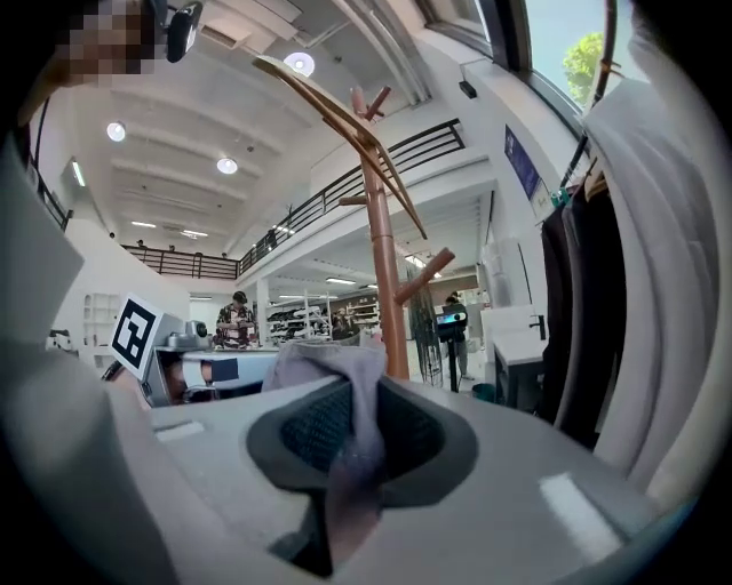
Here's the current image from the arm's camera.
Find the depth of the spot at <265, 342>.
A) 7.55m B) 3.85m
B
How far off is the spot at <308, 310> from whoever took this picture?
A) 1.64m B) 3.13m
B
If you measured straight from the spot at <308, 310> to the spot at <345, 373> with a ruler, what would you get?
A) 6.48m B) 3.24m
B
What distance separates the spot at <485, 256> from the camera?
A) 0.80m B) 3.01m C) 0.41m D) 1.55m
D
So how far away from us is the spot at <434, 179> in this picture?
A) 1.05m B) 1.75m
B
